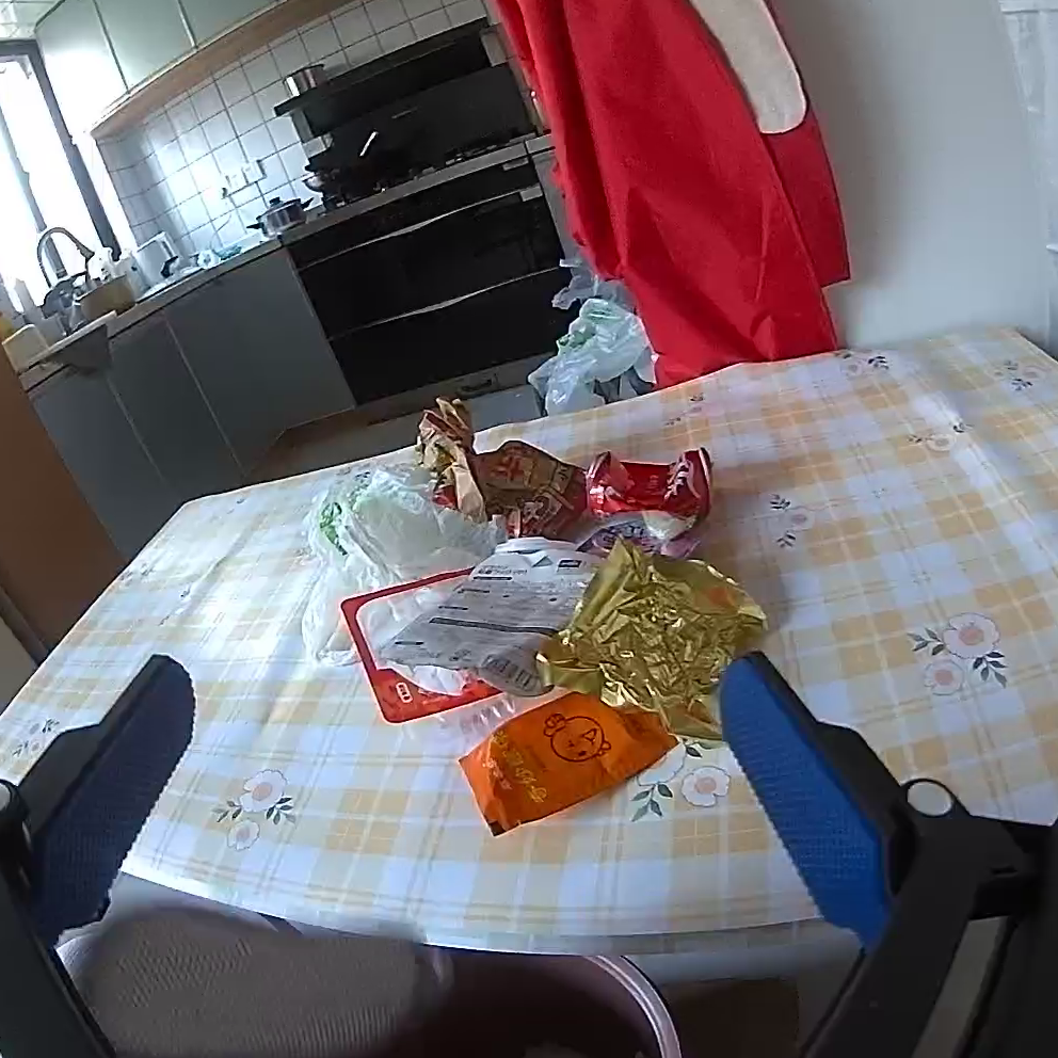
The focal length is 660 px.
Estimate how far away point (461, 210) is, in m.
2.006
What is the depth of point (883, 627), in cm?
34.2
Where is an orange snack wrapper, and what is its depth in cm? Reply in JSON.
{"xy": [573, 746], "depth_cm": 35.8}
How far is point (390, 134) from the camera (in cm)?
228.9
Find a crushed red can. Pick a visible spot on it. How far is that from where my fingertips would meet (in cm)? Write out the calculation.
Where the fingertips would meet: pixel (465, 659), depth ~ 12.9 cm
Crushed red can: pixel (668, 500), depth ~ 47.7 cm
Ahead = object depth - fingertip depth = 47.7 - 12.9 = 34.8 cm
Right of the fingertips ~ 15.5 cm
Down from the fingertips ~ -2.0 cm
Total distance = sqrt(ahead**2 + right**2 + down**2) = sqrt(34.8**2 + 15.5**2 + (-2.0)**2) = 38.1 cm
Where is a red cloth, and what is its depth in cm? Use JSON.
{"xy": [715, 221], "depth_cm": 60.4}
